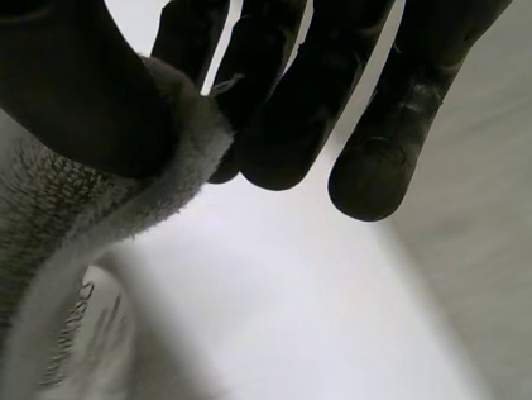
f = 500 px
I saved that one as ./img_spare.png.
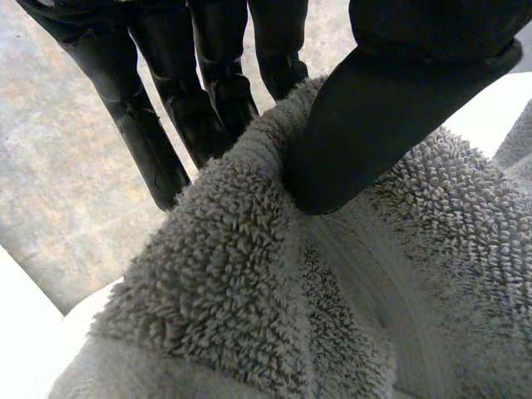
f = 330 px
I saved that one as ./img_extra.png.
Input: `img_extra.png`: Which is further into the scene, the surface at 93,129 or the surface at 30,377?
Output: The surface at 93,129
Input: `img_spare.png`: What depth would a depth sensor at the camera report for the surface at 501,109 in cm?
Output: About 57.7 cm
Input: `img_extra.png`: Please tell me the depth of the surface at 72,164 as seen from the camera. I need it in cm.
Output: About 63.0 cm
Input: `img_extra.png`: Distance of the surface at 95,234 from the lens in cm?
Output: About 67.6 cm
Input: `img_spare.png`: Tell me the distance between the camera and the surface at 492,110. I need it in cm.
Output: About 58.3 cm
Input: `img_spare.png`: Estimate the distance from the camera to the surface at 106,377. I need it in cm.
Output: About 25.7 cm
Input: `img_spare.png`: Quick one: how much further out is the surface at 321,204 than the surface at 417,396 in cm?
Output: About 7.4 cm
